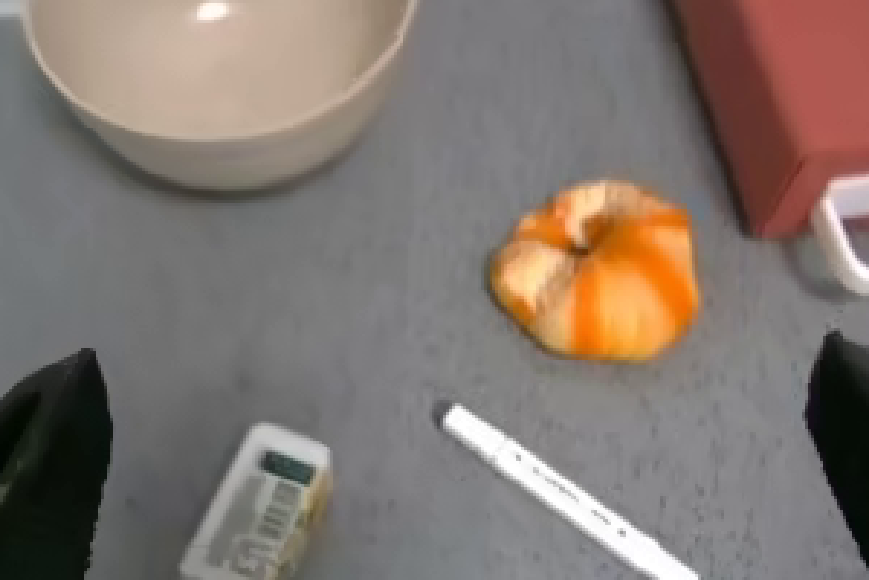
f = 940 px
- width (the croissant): 10.0 cm
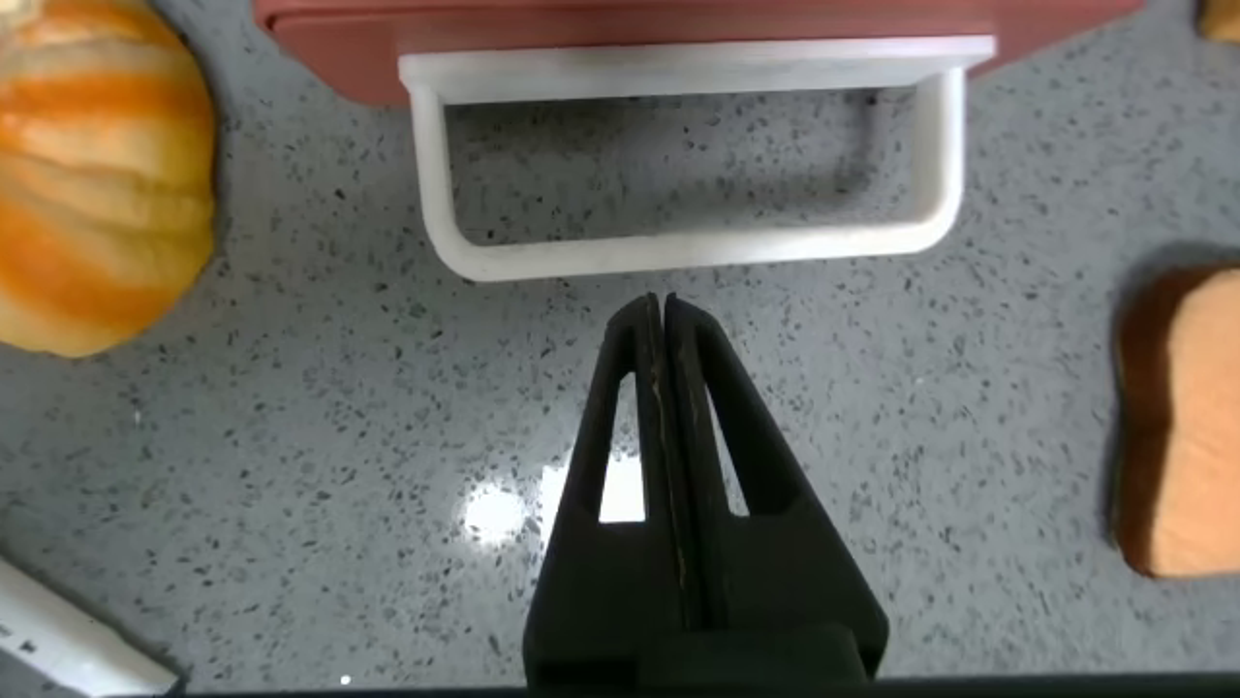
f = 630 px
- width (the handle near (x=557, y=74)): 5.4 cm
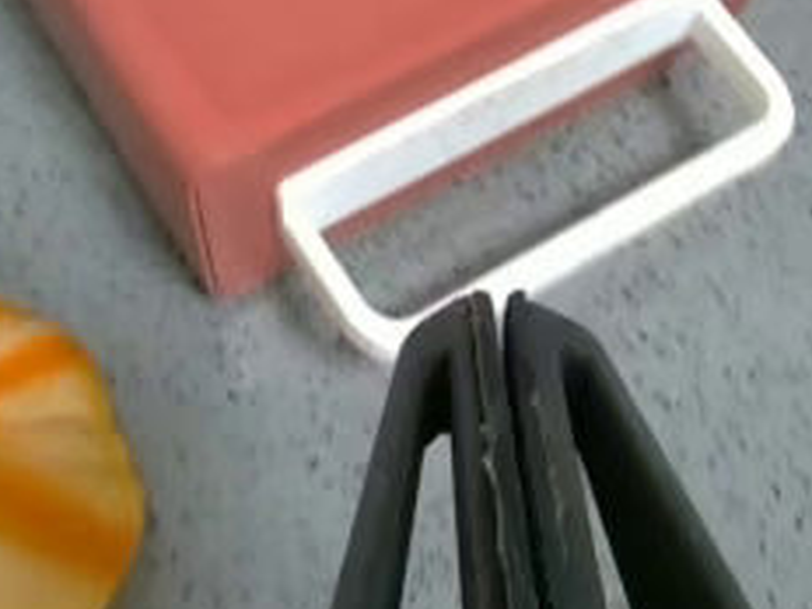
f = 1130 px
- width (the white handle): 5.8 cm
